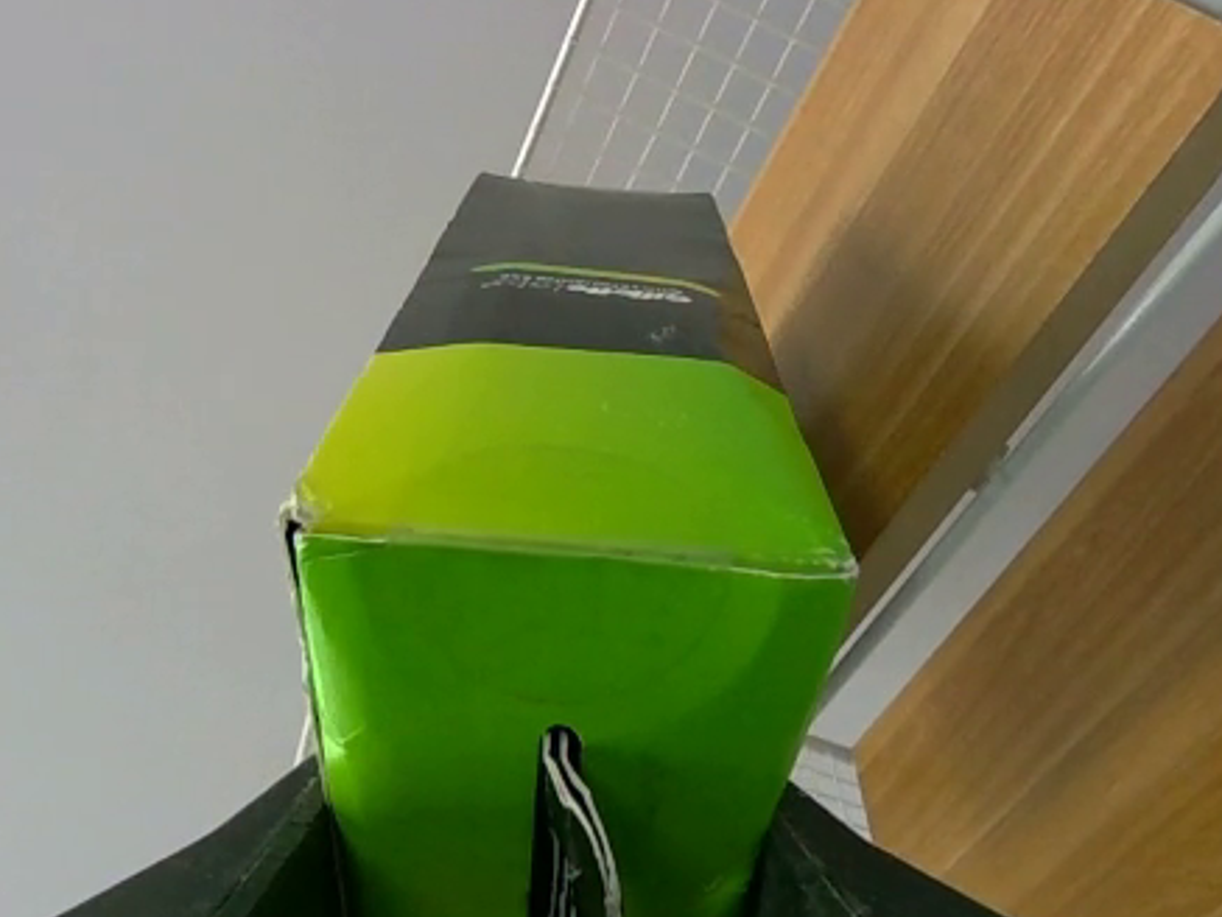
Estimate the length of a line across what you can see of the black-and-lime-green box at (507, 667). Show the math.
Actual span ≈ 4.6 cm
Edges: (309, 657), (817, 685)
Span in the image = √((817 - 309)² + (685 - 657)²) = 509 px
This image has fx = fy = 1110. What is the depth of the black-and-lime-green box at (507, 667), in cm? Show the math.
Depth = focal length × actual span / span in the image = 1110 × 4.6 / 509 = 10.0 cm
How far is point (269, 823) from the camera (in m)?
0.112
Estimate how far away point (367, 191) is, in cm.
41.0
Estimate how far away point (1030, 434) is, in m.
0.180
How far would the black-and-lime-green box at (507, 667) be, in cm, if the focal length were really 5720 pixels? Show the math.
Depth = focal length × actual span / span in the image = 5720 × 4.6 / 509 = 51.7 cm
